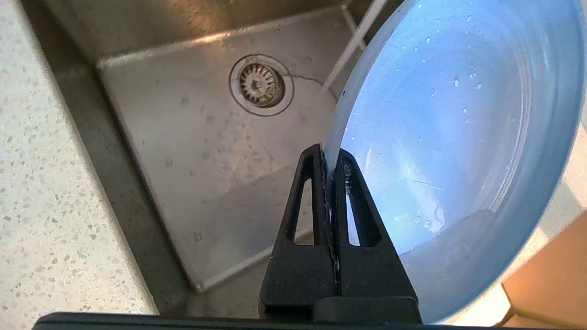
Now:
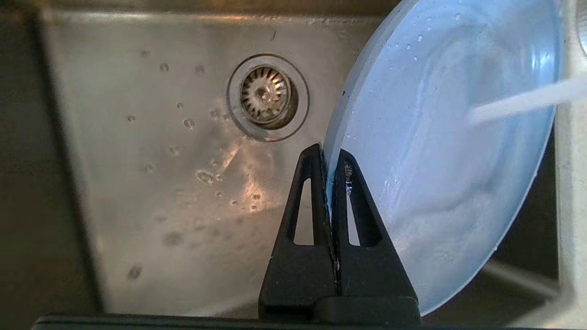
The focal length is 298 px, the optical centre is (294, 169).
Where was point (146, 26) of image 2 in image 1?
[165, 57]
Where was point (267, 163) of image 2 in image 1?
[274, 133]
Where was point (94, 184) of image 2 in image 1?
[154, 169]
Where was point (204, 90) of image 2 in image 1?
[214, 90]
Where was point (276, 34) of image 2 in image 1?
[255, 39]
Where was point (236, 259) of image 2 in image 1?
[270, 212]
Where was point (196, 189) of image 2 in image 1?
[226, 162]
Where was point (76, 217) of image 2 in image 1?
[147, 191]
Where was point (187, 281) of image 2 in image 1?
[237, 235]
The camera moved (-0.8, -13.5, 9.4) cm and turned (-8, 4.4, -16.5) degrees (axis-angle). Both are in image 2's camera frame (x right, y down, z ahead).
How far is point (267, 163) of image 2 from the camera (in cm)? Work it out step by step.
Match in image 1: (274, 133)
Lens distortion: small
With the camera's turn undone = (274, 133) rotated by (8, -4.4, 16.5) degrees = (268, 82)
Shift in y = 82 - 163 = -81 px
Pixels from centre = 82 - 169 = -87 px
Depth = (focal length × move down - pixels from centre × move ahead) / shift = (298 × (-13.5) - (-87) × 9.4) / (-81) = (-4023 - (-817.8)) / (-81) = -3205.2 / (-81) = 39.6 cm
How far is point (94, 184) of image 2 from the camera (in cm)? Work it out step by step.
Match in image 1: (154, 169)
Lens distortion: small
With the camera's turn undone = (154, 169) rotated by (8, -4.4, 16.5) degrees = (134, 81)
Shift in y = 81 - 184 = -103 px
Pixels from centre = 81 - 169 = -88 px
Depth = (focal length × move down - pixels from centre × move ahead) / shift = (298 × (-13.5) - (-88) × 9.4) / (-103) = (-4023 - (-827.2)) / (-103) = -3195.8 / (-103) = 31.0 cm
